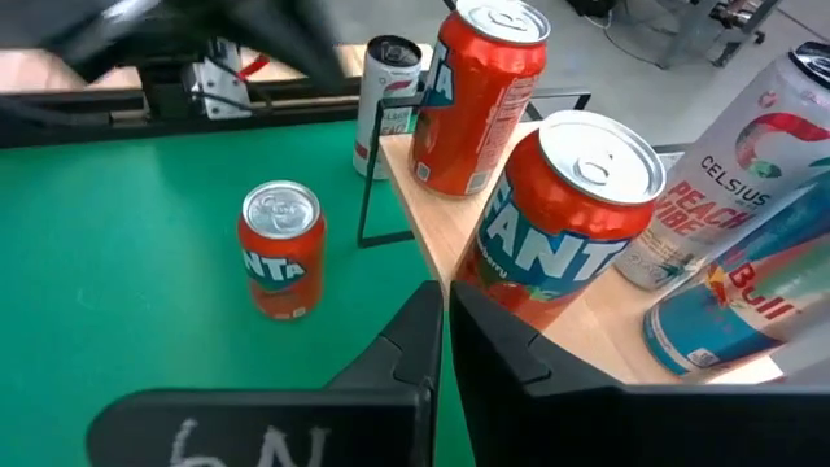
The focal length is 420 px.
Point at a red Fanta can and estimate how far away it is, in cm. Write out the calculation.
Location: (568, 209)
Edges: (501, 176), (619, 252)
Span in the image = sqrt((619 - 501)^2 + (252 - 176)^2) = 140 px
True span: about 5.7 cm
Depth = focal length * true span / span in the image = 420 * 5.7 / 140 = 17.1 cm
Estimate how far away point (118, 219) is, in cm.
41.3
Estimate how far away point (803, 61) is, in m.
0.185
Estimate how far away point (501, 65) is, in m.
0.226
